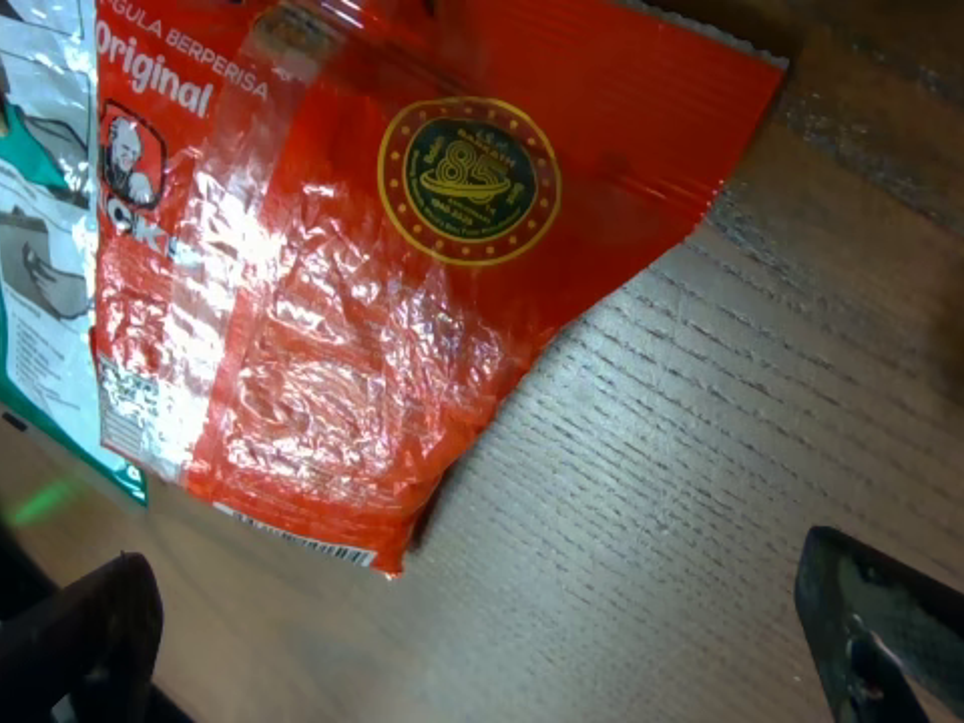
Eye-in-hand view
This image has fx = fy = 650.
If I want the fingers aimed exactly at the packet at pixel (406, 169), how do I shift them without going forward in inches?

Left by 0.3 inches and up by 2.2 inches

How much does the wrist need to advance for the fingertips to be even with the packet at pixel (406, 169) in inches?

1.3 inches

